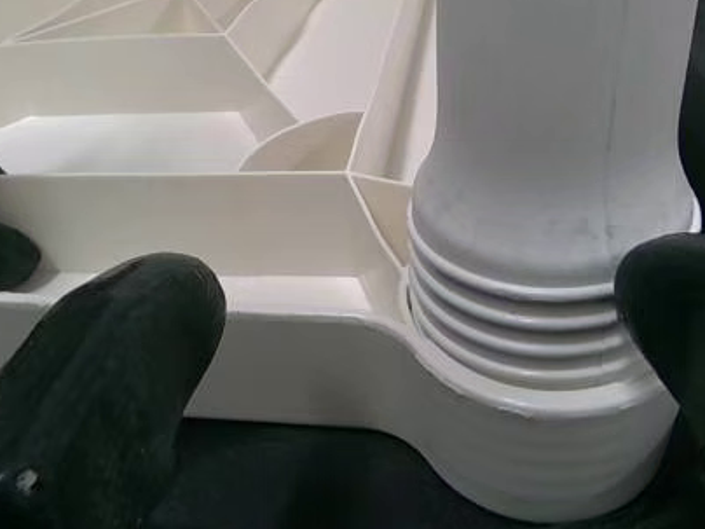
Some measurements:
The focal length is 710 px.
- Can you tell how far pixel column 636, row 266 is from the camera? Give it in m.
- Approximately 0.089 metres.
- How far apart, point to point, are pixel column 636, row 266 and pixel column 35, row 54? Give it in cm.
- That's roughly 24.4 centimetres.
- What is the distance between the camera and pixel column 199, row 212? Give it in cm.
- That's 16.9 centimetres.
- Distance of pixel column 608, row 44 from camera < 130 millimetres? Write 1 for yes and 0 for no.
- 1
